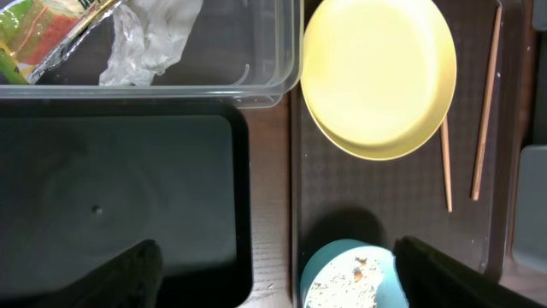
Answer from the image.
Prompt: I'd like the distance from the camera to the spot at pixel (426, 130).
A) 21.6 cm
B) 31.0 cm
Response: B

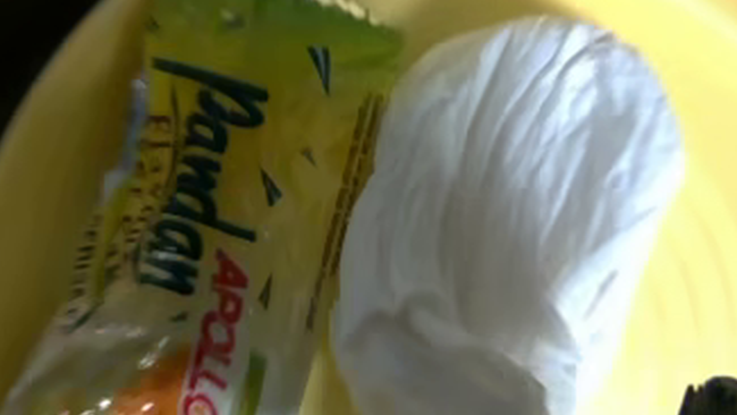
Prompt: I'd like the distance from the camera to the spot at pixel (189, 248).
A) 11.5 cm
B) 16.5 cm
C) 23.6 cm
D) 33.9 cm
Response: A

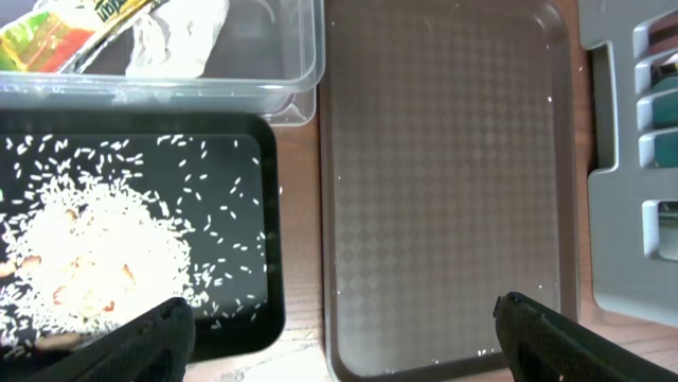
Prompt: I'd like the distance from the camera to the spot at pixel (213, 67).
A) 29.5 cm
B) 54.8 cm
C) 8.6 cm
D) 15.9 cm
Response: A

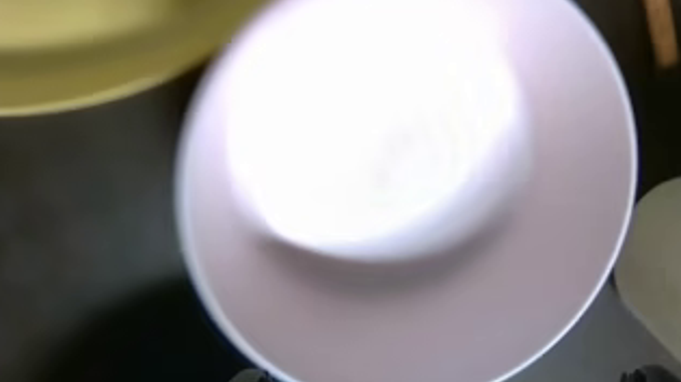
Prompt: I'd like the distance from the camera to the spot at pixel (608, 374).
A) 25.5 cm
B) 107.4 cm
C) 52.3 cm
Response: A

